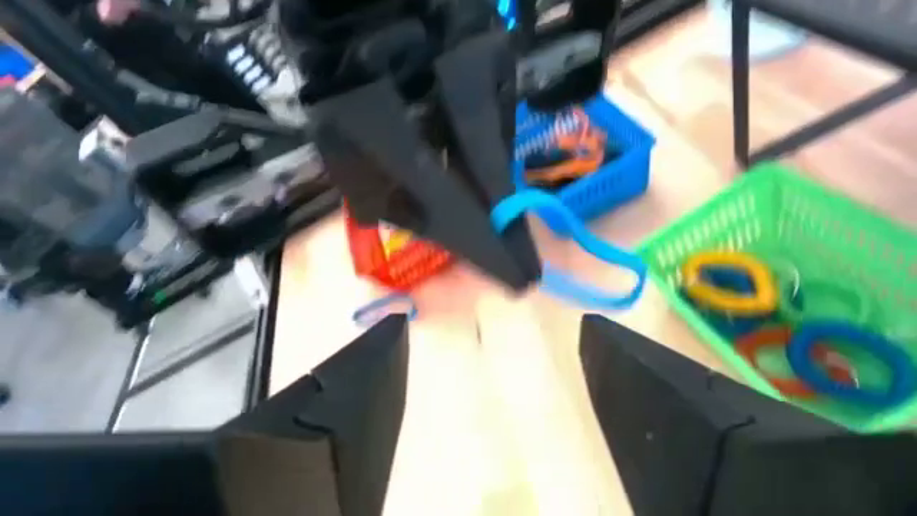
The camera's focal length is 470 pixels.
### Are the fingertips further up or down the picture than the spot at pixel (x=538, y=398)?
Up

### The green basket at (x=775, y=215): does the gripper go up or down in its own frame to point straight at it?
Down

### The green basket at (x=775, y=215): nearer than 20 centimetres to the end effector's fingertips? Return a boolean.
False

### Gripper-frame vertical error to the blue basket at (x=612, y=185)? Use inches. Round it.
Down 1 inch

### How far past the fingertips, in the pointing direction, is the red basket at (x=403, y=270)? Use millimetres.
319 millimetres

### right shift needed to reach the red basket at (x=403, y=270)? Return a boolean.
False

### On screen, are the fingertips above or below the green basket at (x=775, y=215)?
Below

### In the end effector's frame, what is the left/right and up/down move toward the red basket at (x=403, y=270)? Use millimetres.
Left 63 millimetres; down 115 millimetres

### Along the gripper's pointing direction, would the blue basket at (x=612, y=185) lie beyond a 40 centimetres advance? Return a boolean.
False

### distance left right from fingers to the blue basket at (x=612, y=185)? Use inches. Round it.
Right 5 inches

